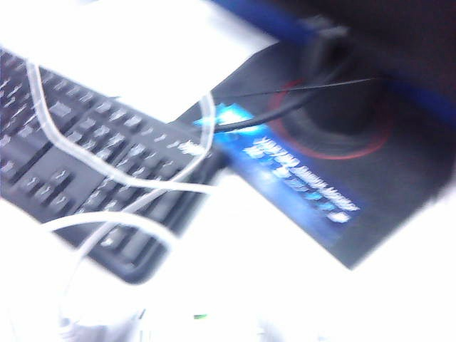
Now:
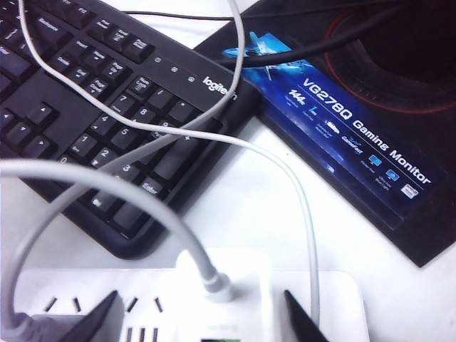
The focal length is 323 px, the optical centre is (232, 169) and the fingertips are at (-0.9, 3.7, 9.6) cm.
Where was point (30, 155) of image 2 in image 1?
[55, 209]
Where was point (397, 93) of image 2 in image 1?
[330, 145]
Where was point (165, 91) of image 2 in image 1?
[156, 154]
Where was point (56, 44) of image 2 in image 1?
[70, 121]
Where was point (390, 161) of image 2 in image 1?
[327, 195]
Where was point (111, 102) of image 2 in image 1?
[116, 164]
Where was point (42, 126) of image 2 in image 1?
[62, 186]
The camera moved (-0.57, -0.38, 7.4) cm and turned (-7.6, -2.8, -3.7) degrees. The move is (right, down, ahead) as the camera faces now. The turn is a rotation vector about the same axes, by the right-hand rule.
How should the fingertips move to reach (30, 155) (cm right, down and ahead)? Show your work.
Same point in image 1: (55, 209)
Lens distortion: small
Without the rotation = (55, 209) rotated by (7.6, 2.8, 3.7) degrees = (75, 155)
Parallax in x = 75 - 30 = 45 px
Pixels from centre = 75 - 232 = -157 px
Depth = (focal length * move right - pixels from centre * move ahead) / parallax = (323 * (-0.57) - (-157) * 7.4) / 45 = (-184.11 - (-1161.8)) / 45 = 977.69 / 45 = 21.7 cm
Right of the camera: about -13.4 cm
Down from the camera: about -1.0 cm
From the fingertips = (right, down, depth) - fingertips = (-13.4, -1.0, 21.7) - (-0.9, 3.7, 9.6) = (-12.5, -4.7, 12.1) cm
Between the fingers? no
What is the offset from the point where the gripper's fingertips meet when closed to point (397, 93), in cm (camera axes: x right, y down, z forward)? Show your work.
Same point in image 1: (330, 145)
Lens distortion: small
Without the rotation = (330, 145) rotated by (7.6, 2.8, 3.7) degrees = (352, 108)
Parallax in x = 352 - 397 = -45 px
Pixels from centre = 352 - 232 = 120 px
Depth = (focal length * move right - pixels from centre * move ahead) / parallax = (323 * (-0.57) - 120 * 7.4) / (-45) = (-184.11 - 888) / (-45) = -1072.11 / (-45) = 23.8 cm
Right of the camera = (x - centre x) * depth / focal length = (397 - 232) * 23.8 / 323 = 12.2 cm
Down from the camera = (y - centre y) * depth / focal length = (93 - 169) * 23.8 / 323 = -5.6 cm
From the fingertips = (right, down, depth) - fingertips = (12.2, -5.6, 23.8) - (-0.9, 3.7, 9.6) = (13.1, -9.3, 14.2) cm
Between the fingers? no
